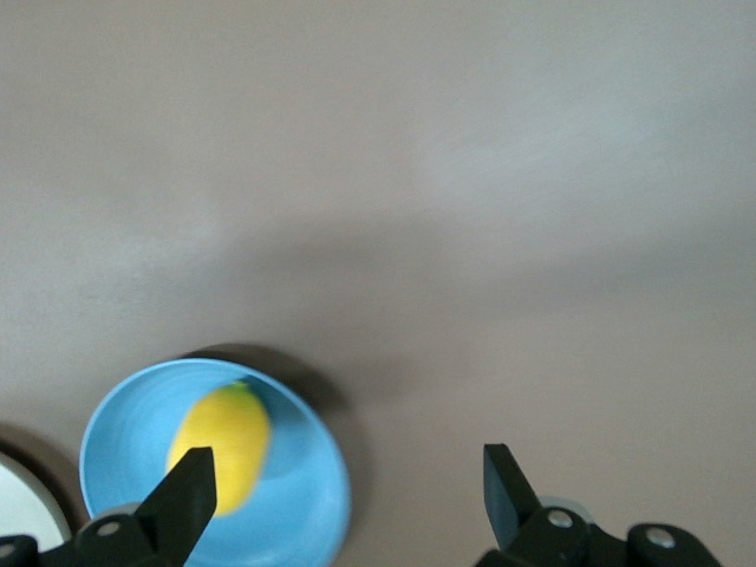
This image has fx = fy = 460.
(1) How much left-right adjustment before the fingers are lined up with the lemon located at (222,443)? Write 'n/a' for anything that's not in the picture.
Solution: 8.9 cm left
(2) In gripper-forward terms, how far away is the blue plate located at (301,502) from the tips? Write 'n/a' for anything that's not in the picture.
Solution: 16.9 cm
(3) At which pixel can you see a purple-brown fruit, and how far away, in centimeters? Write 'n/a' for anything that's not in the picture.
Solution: n/a
